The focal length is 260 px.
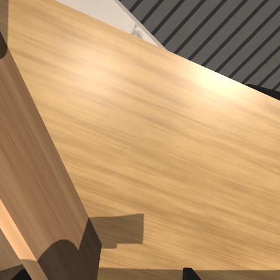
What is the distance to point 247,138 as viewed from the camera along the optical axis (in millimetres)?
169

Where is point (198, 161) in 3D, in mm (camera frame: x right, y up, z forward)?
(38, -14, 172)

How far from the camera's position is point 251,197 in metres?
0.183

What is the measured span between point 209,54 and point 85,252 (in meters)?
0.781

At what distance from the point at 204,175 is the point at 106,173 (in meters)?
0.065

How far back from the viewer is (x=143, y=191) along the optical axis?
0.178 metres

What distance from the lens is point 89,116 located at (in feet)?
0.524

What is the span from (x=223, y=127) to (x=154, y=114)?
0.044 m

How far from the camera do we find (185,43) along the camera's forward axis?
0.805m

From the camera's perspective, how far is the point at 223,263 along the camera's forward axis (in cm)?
20.0

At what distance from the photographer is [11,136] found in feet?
0.390

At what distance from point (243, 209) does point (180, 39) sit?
0.712m

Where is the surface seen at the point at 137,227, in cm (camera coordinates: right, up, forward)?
(-0.1, -6.2, 18.7)

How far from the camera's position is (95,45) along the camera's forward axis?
0.482 ft

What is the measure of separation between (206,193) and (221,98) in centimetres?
6.6

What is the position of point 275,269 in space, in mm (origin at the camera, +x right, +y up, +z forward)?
(104, -100, 204)

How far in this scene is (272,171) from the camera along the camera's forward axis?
177mm
